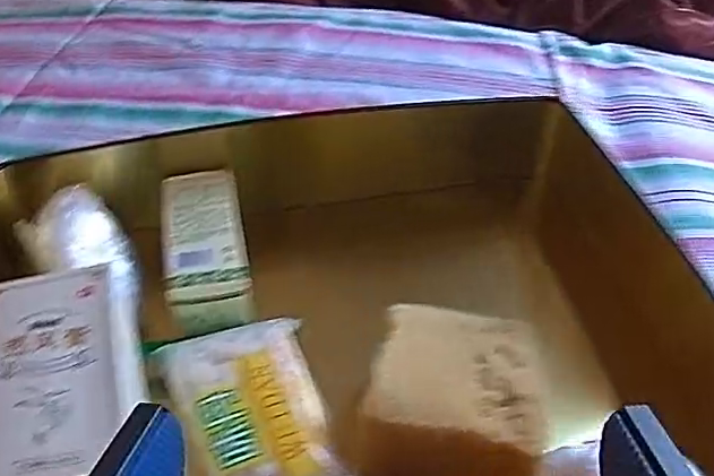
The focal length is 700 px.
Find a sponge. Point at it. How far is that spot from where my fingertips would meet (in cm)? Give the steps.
Where the fingertips would meet: at (390, 400), depth ≈ 13.1 cm
Sponge: at (463, 407), depth ≈ 20.9 cm
Ahead = object depth − fingertip depth = 20.9 − 13.1 = 7.8 cm
Right of the fingertips ≈ 2.3 cm
Down from the fingertips ≈ 2.3 cm
Total distance = √(ahead² + right² + down²) = √(7.8² + 2.3² + 2.3²) = 8.5 cm
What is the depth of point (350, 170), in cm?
32.6
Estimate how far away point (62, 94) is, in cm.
40.1
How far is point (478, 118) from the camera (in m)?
0.321
